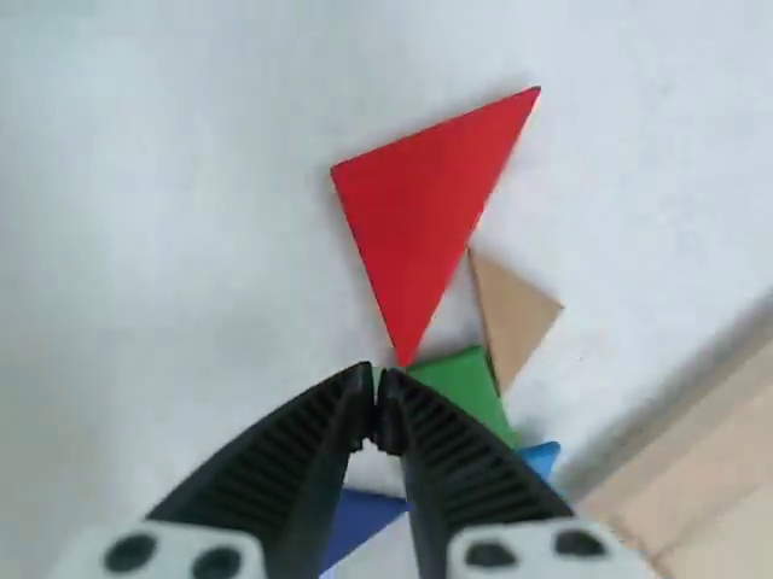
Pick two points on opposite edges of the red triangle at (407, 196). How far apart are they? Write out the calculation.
Real size ≈ 4.6 cm
Edge pixels: (338, 164), (472, 227)
Size in the image = sqrt((472 - 338)^2 + (227 - 164)^2) = 148 px
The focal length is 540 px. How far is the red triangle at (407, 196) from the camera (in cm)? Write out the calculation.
Distance from the camera = focal length * real size / size in the image = 540 * 4.6 / 148 = 16.8 cm
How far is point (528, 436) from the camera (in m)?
0.178
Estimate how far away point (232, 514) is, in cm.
8.1
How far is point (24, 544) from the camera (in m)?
0.197
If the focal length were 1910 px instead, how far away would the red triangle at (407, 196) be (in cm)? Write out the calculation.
Distance from the camera = focal length * real size / size in the image = 1910 * 4.6 / 148 = 59.4 cm
